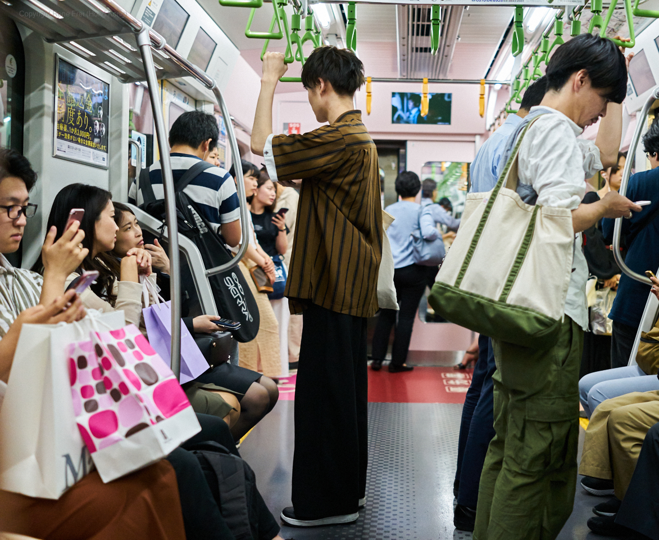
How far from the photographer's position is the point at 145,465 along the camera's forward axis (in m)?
1.16

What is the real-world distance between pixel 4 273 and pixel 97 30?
3.22ft

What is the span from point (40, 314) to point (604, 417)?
1.85 metres

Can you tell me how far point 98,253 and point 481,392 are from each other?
1.52 m

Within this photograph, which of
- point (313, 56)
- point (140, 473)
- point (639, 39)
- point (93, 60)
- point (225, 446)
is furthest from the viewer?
point (639, 39)

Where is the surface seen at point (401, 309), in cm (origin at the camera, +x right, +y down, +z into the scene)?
(63, 34, 504)

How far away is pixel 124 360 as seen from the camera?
46.6 inches

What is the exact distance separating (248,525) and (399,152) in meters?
6.15

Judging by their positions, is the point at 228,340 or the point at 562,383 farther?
the point at 228,340

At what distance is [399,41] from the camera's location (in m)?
4.44

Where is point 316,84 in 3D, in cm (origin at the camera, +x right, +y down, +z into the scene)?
(-5, -67, 208)

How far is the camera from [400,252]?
198 inches

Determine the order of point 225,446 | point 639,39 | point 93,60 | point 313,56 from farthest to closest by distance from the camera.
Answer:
1. point 639,39
2. point 93,60
3. point 313,56
4. point 225,446

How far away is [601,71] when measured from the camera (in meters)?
1.49

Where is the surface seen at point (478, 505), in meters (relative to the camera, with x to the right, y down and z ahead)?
(0.44, 0.70, 1.71)

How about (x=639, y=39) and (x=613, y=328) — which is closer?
(x=613, y=328)

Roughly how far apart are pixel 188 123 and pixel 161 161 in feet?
2.99

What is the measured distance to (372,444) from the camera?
310 centimetres

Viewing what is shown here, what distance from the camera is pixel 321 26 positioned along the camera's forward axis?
3.99 meters

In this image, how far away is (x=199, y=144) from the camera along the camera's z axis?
8.56 feet

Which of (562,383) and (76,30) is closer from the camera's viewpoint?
(562,383)

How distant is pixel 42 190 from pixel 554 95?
196 cm

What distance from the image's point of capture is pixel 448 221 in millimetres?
5762
